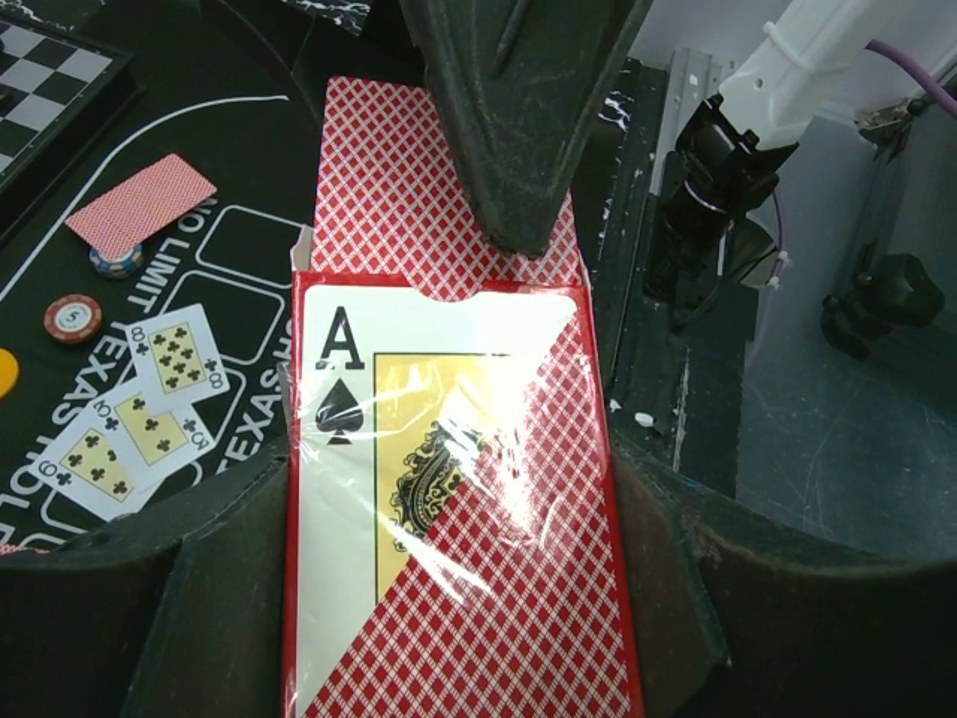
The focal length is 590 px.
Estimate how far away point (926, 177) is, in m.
0.562
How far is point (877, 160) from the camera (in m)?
0.682
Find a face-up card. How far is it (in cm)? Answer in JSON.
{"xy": [174, 350], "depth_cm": 47.9}
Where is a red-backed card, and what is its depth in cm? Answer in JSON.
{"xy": [165, 190], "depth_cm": 52.7}
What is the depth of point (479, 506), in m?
0.110
